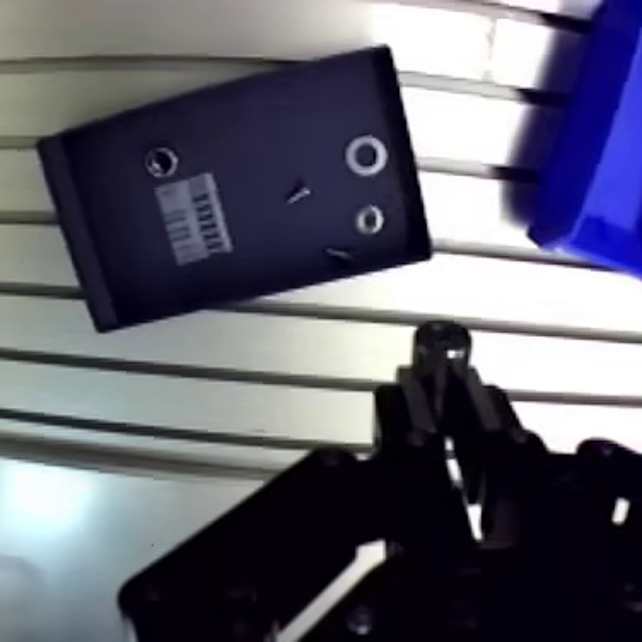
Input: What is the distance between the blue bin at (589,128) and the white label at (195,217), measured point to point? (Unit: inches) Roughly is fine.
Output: about 9 inches
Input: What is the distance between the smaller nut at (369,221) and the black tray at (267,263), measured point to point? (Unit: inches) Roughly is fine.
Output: about 3 inches
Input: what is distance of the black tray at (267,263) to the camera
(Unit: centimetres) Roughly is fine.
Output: about 40 centimetres
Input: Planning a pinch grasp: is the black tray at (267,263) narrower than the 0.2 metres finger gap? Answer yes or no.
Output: yes
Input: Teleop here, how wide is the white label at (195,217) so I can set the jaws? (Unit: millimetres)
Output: about 38 millimetres
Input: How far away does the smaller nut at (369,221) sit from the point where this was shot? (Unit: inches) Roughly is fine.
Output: about 15 inches
